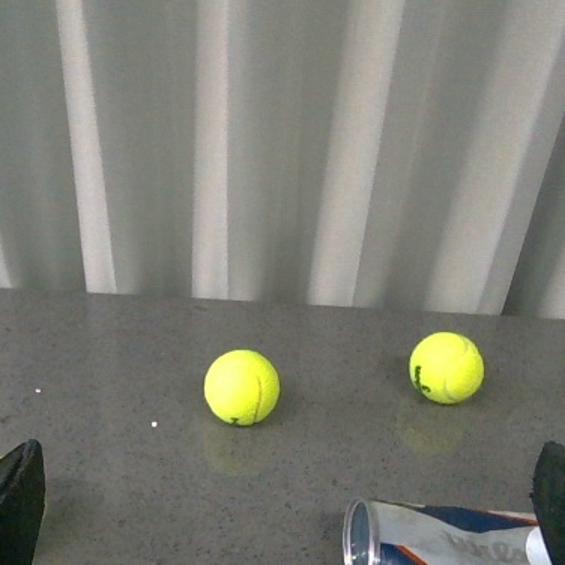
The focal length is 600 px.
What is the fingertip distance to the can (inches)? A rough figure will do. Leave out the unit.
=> 12
